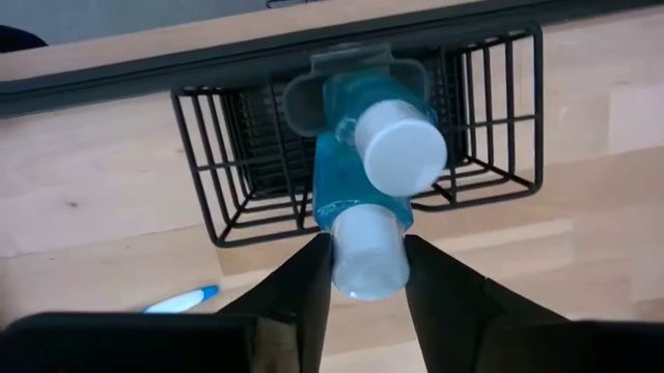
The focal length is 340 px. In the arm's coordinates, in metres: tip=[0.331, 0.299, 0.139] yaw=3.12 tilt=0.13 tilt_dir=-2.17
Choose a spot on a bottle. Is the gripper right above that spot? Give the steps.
Bottle: pixel (365, 217)
Going straight down, the gripper lands at: (366, 248)
Offset right in the picture ≈ 0.000 m
Offset up in the picture ≈ 0.012 m
Picture right, in the arm's axes = (cos(yaw), sin(yaw)) = (cos(3.12), sin(3.12)) = (-1.000, 0.022)
Picture up, in the arm's axes = (-sin(yaw), cos(yaw)) = (-0.022, -1.000)
Move = offset right · picture right + offset up · picture up = 0.000 · (-1.000, 0.022) + 0.012 · (-0.022, -1.000) = (0.000, -0.012) m
New position = tip + move = (0.331, 0.299) + (0.000, -0.012) = (0.331, 0.287) m
Length of the move = √(0.000² + (-0.012)²) = 0.012 m
Lined up (within 0.02 m)? 0.012 < 0.02, so yes
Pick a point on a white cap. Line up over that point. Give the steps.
White cap: pixel (399, 143)
Going straight down, the gripper lands at: (366, 248)
Offset right in the picture ≈ 0.006 m
Offset up in the picture ≈ 0.035 m
Picture right, in the arm's axes = (cos(yaw), sin(yaw)) = (cos(3.12), sin(3.12)) = (-1.000, 0.022)
Picture up, in the arm's axes = (-sin(yaw), cos(yaw)) = (-0.022, -1.000)
Move = offset right · picture right + offset up · picture up = 0.006 · (-1.000, 0.022) + 0.035 · (-0.022, -1.000) = (-0.007, -0.035) m
New position = tip + move = (0.331, 0.299) + (-0.007, -0.035) = (0.324, 0.264) m
Length of the move = √((-0.007)² + (-0.035)²) = 0.036 m
Lined up before moving (within 0.02 m)? 0.036 ≥ 0.02, so no
